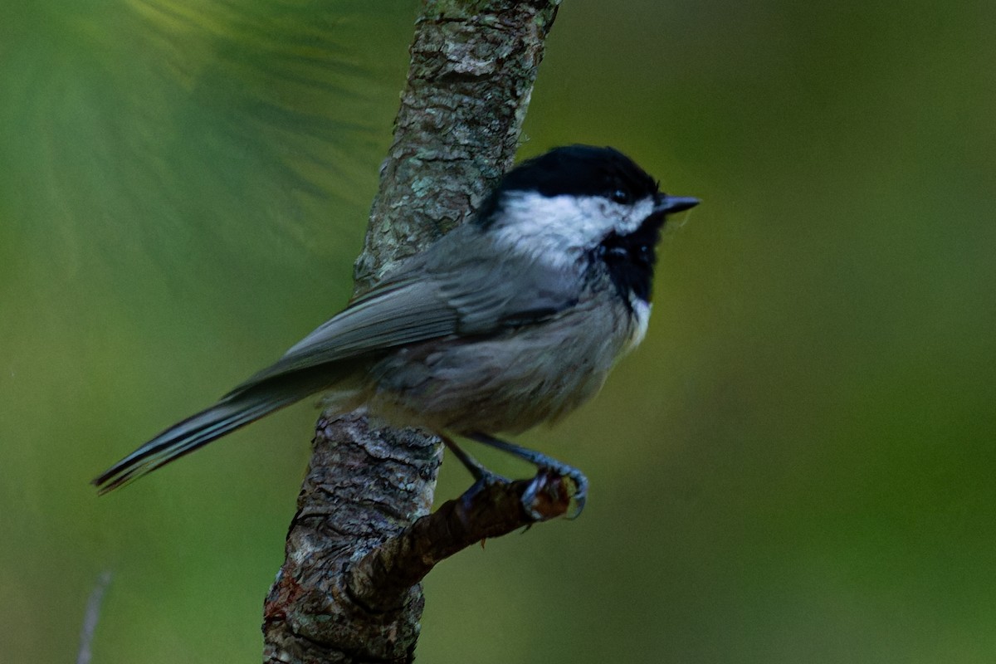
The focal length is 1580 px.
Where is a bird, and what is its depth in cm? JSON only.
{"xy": [476, 319], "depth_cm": 30.5}
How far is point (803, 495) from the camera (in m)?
0.33
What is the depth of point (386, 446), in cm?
31.3
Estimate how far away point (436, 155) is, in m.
0.33
